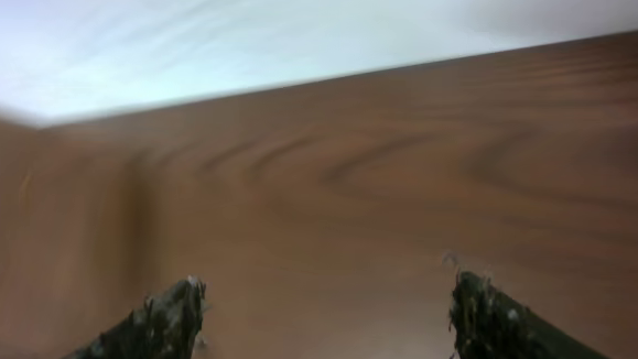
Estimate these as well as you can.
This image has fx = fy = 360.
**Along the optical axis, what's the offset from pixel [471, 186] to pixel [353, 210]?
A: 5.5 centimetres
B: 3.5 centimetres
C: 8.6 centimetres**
A

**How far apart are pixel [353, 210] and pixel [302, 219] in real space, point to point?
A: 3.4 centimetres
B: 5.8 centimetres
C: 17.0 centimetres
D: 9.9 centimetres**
B

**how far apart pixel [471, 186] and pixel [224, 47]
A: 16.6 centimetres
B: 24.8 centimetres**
B

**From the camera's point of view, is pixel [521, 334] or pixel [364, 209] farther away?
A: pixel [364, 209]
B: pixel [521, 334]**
A

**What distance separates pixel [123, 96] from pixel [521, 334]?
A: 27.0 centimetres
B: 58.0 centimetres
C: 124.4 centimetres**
B

